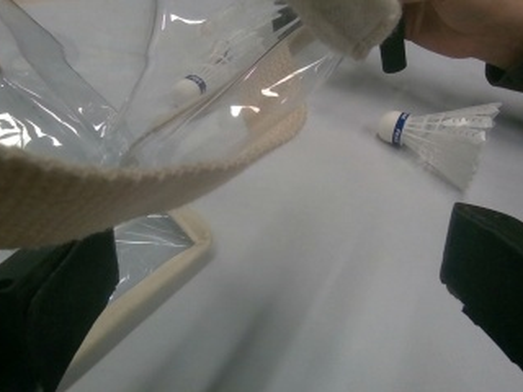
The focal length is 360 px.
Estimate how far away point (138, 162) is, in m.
0.22
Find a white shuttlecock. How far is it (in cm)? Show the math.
Pixel: (443, 134)
Edge pixels: (391, 112), (481, 146)
Apparent span = √((481 − 391)² + (146 − 112)²) = 96 px
Real span ≈ 7.0 cm
Depth = focal length × real span / apparent span = 360 × 7.0 / 96 = 26.2 cm
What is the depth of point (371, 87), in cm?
36.3
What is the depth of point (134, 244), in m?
0.17
